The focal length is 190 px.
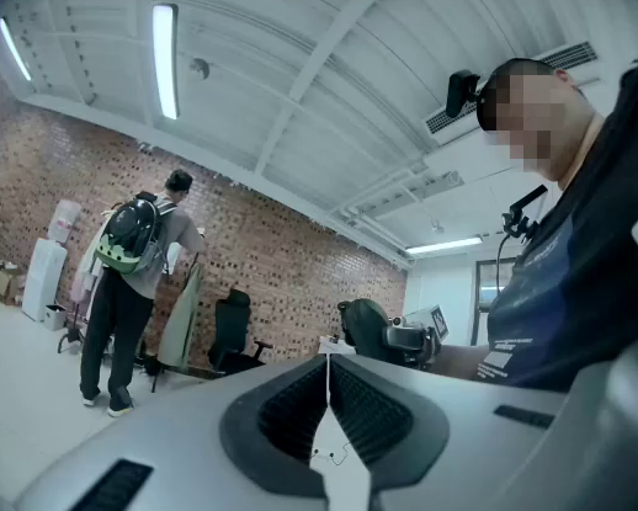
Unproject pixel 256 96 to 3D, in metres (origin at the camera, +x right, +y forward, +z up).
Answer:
(-0.642, 1.535, 1.630)

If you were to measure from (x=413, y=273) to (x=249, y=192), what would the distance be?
3540 millimetres

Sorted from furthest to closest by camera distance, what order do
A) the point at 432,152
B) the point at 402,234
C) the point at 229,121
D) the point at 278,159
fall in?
the point at 402,234
the point at 278,159
the point at 229,121
the point at 432,152

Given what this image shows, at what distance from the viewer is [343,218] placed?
311.0 centimetres

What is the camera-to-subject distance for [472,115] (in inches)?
35.28

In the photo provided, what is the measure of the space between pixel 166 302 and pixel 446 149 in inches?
126.06

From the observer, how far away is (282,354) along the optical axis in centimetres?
232.6

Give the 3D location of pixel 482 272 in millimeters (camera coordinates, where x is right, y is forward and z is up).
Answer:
(3047, 2786, -301)

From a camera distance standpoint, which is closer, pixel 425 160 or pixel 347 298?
pixel 425 160

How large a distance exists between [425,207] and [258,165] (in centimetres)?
243.2

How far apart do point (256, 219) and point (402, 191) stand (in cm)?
202.9

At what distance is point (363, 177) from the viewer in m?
2.376

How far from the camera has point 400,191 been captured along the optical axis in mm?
2399

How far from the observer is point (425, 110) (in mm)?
1297

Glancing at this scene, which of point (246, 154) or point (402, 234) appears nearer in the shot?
point (246, 154)

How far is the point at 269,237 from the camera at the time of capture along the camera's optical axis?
2.464 m

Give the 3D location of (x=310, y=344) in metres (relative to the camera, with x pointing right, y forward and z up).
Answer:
(-0.122, 2.550, -1.298)

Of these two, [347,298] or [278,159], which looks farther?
[347,298]

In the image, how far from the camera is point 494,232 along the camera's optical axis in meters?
2.413

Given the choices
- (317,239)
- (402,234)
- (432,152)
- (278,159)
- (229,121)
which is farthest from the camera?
(402,234)

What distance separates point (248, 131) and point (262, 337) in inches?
103.68

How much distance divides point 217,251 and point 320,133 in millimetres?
1827

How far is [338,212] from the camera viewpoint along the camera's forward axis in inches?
117.23
